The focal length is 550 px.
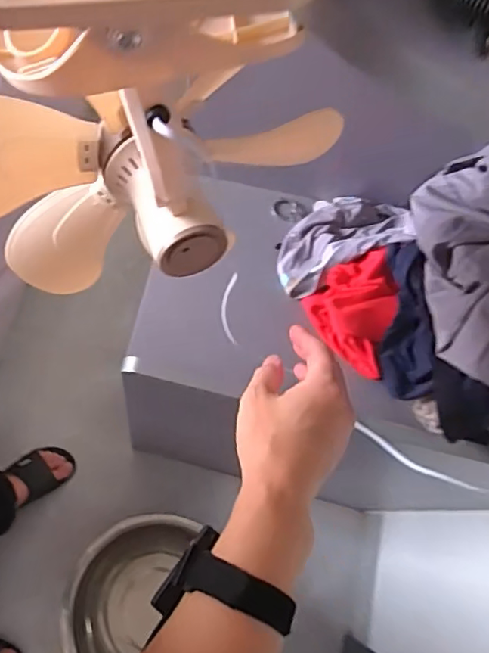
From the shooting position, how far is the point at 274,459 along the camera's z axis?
15.11 inches

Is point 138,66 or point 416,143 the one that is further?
point 416,143

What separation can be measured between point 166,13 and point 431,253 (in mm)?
457

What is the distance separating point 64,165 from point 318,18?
251 millimetres

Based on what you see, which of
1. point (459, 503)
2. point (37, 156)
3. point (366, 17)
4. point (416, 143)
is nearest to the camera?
point (366, 17)

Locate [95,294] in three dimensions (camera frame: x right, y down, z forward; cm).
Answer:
(-39.3, -8.5, 133.3)

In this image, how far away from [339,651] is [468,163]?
38.75 inches

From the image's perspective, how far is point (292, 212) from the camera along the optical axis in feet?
2.25

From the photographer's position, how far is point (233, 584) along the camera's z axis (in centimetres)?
33.5

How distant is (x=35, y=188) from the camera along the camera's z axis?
38.5 cm

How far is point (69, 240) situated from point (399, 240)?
36.2 cm

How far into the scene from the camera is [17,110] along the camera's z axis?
35.4 centimetres

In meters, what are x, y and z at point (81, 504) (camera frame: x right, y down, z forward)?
(-0.364, 0.378, 1.137)

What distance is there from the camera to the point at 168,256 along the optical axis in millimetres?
375

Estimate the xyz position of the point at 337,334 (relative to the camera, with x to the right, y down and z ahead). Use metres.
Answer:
(0.088, 0.006, 0.628)

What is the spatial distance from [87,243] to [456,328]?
1.138 ft

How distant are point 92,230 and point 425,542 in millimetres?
826

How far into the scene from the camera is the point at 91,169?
0.40 m

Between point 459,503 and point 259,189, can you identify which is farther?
point 459,503

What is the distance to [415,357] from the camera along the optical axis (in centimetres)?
60.6

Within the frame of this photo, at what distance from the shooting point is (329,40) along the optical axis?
7.78 inches

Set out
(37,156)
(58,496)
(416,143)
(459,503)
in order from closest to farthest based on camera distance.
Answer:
(37,156) → (416,143) → (459,503) → (58,496)

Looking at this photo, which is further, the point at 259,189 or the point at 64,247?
the point at 259,189
